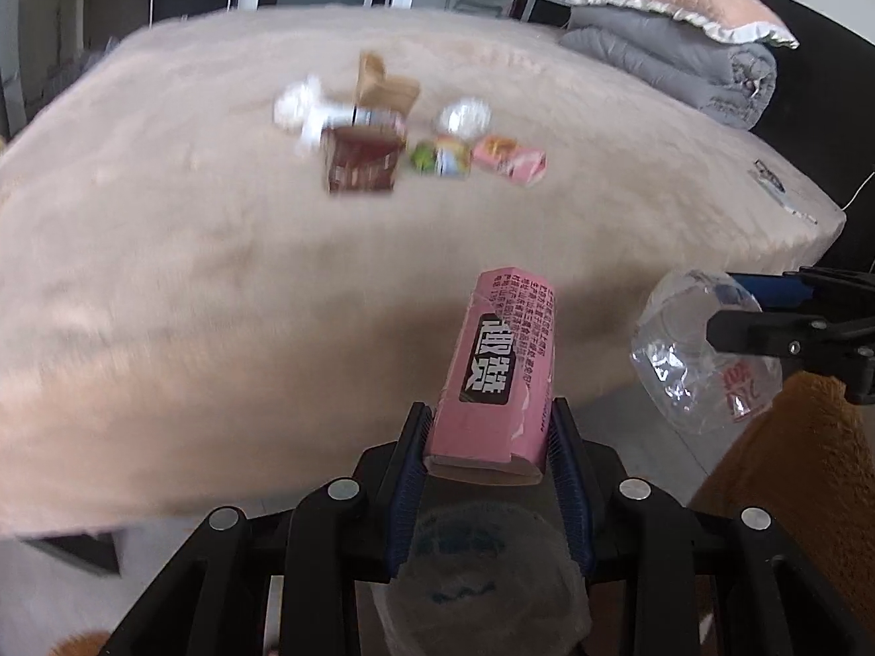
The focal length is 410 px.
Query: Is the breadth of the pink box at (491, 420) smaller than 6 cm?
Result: yes
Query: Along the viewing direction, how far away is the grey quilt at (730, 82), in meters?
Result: 0.917 m
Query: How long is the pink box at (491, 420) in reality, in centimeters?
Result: 6.7 cm
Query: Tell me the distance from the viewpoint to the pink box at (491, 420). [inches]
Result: 3.9 in
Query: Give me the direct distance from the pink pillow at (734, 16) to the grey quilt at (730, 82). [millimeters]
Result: 232 mm
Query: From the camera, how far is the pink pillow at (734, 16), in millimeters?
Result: 718 mm
